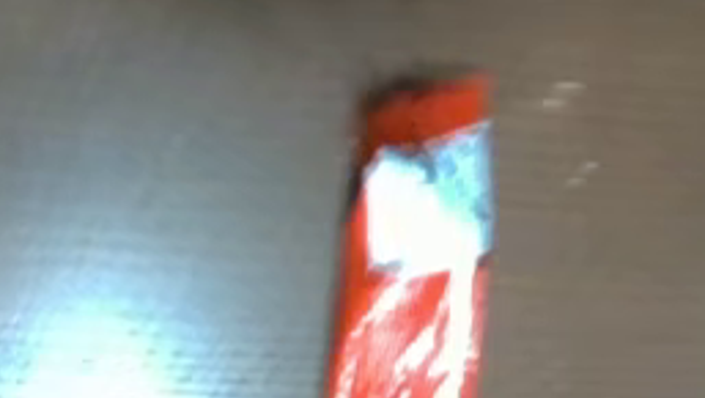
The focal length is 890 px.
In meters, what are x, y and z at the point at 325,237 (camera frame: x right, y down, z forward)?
(-0.006, 0.008, 0.182)

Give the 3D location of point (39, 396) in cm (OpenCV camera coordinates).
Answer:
(-6.5, 4.1, 17.7)

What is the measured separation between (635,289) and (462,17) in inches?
2.92

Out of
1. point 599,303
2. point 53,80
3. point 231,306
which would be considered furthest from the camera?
point 599,303

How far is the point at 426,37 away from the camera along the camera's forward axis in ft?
0.574

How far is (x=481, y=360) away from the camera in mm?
199

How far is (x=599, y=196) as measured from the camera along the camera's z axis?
0.194 meters

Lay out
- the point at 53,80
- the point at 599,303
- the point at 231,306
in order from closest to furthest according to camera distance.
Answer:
the point at 53,80 < the point at 231,306 < the point at 599,303

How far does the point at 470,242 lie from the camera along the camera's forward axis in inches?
7.47

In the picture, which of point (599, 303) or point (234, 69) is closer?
point (234, 69)

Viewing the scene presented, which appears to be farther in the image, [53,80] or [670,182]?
[670,182]

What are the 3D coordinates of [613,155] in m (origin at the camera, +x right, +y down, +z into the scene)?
(0.054, -0.009, 0.192)

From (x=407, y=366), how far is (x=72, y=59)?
94 millimetres

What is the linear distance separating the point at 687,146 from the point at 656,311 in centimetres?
3.8

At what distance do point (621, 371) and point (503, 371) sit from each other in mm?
29

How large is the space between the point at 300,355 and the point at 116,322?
3.9 centimetres

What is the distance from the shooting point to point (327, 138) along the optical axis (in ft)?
0.577

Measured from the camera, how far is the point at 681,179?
0.197 meters

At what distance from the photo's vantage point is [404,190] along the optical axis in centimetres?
18.3

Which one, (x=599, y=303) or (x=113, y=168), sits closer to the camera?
(x=113, y=168)

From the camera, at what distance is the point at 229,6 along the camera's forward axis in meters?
0.164

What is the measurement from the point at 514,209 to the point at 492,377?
0.039 metres

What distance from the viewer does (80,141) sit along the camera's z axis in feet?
0.540
